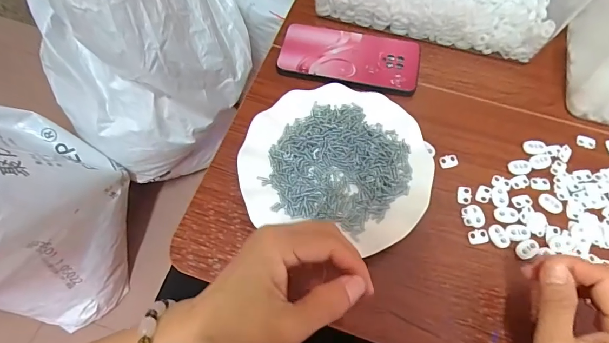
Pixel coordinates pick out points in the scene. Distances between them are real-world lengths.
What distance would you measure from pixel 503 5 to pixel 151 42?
50.4 cm

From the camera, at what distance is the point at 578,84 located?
0.405 m

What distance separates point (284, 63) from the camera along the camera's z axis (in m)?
0.443

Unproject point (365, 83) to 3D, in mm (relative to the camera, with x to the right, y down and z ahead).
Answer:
(70, -101, 431)

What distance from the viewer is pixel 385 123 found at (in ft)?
1.305

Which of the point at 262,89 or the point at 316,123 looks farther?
the point at 262,89

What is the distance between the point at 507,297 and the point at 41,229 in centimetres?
65.6

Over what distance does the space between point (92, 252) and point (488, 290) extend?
0.691 meters

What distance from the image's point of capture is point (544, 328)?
263mm

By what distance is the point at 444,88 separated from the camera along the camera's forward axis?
439 mm

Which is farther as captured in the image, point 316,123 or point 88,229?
point 88,229

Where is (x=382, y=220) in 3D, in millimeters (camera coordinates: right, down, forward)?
(72, 46, 349)

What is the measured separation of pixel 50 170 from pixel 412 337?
1.928 feet

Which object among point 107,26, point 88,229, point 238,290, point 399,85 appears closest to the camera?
point 238,290

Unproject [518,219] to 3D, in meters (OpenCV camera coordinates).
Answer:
(0.207, 0.047, 0.363)

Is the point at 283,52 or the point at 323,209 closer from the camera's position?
the point at 323,209

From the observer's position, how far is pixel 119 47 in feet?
1.844

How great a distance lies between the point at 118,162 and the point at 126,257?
21.5cm

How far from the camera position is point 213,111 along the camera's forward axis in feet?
2.459

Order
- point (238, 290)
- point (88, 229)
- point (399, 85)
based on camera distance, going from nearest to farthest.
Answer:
1. point (238, 290)
2. point (399, 85)
3. point (88, 229)

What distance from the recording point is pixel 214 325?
23.0 centimetres

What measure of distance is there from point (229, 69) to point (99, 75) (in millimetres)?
232

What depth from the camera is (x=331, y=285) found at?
234 mm
